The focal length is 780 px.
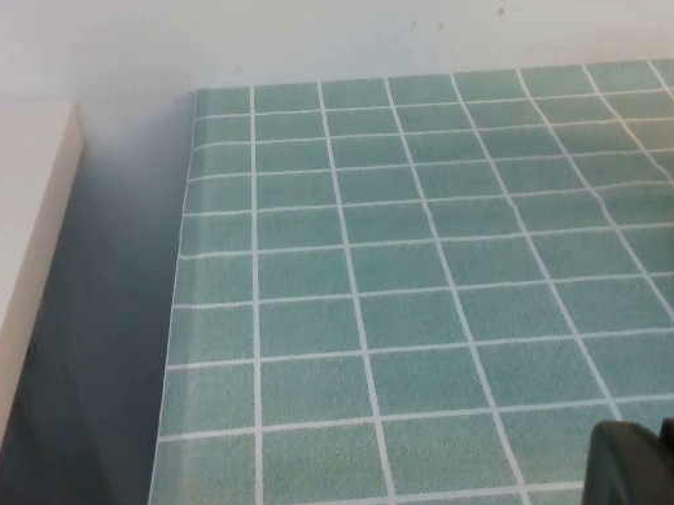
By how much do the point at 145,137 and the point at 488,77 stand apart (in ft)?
0.869

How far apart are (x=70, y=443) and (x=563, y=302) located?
56.5 centimetres

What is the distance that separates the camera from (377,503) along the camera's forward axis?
11.68 inches

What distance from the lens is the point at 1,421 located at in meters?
0.367

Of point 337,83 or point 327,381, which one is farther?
point 337,83

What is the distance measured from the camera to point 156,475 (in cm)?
30.8

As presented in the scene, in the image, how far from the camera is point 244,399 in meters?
0.340

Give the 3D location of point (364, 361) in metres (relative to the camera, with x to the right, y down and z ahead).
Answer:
(0.013, 0.050, 0.358)

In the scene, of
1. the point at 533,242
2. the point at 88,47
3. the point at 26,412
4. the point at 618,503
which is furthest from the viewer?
the point at 26,412

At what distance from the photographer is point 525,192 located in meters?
0.471

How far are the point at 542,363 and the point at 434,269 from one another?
82mm

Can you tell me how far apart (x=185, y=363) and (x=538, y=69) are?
386mm

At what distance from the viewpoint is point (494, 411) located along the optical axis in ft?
1.090

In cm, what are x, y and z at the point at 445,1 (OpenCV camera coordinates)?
(7.8, -18.0, 57.1)

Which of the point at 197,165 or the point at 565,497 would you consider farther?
the point at 197,165

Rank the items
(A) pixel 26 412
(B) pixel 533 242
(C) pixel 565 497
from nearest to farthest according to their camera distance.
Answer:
(C) pixel 565 497 → (B) pixel 533 242 → (A) pixel 26 412

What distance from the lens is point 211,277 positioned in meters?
0.409

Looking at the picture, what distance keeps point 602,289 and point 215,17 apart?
329 mm

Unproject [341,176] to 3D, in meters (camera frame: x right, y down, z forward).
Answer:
(0.003, -0.047, 0.488)

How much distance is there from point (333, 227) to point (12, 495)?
1.813 ft

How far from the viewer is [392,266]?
0.415 metres

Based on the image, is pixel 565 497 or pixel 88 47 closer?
pixel 565 497

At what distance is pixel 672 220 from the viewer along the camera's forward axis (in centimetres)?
44.3
